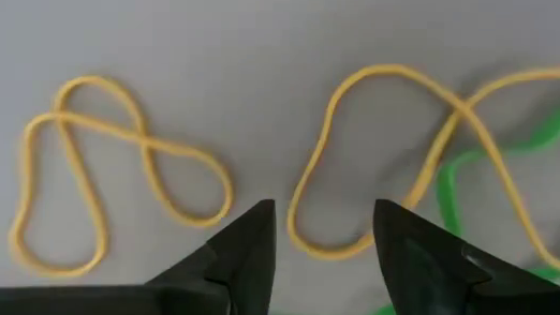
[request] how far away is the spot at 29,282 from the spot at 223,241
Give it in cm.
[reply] 12.1
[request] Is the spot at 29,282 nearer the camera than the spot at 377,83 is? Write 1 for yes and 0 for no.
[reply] 0
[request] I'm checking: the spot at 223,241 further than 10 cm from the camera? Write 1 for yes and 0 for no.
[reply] 0
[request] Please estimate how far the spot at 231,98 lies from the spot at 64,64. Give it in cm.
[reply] 5.5
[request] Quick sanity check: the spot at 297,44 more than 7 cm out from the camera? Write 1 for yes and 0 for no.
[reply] 1
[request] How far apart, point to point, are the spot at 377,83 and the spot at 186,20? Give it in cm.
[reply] 6.0
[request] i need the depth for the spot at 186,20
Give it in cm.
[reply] 10.4
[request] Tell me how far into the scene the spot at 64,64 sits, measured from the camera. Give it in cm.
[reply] 11.3
